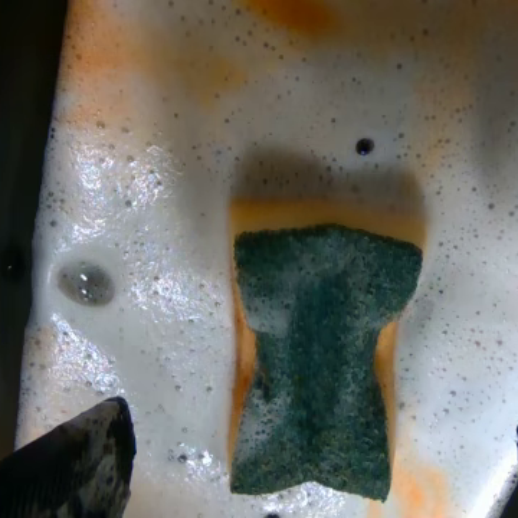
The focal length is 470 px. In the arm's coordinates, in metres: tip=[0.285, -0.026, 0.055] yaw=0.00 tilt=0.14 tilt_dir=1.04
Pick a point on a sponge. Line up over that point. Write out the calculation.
Sponge: at (321, 359)
Spot straight below the gripper: (314, 336)
Offset right in the picture: about 0.002 m
Offset up in the picture: about -0.007 m
Picture right, in the arm's axes = (cos(yaw), sin(yaw)) = (cos(0.00), sin(0.00)) = (1.000, 0.000)
Picture up, in the arm's axes = (-sin(yaw), cos(yaw)) = (0.000, 1.000)
Move = offset right * picture right + offset up * picture up = 0.002 * (1.000, 0.000) + (-0.007) * (0.000, 1.000) = (0.002, -0.007) m
Goal = tip + move = (0.285, -0.026) + (0.002, -0.007) = (0.287, -0.033) m
Distance to move = sqrt(0.002^2 + (-0.007)^2) = 0.007 m
Lined up already (within 0.02 m)? 0.007 < 0.02, so yes
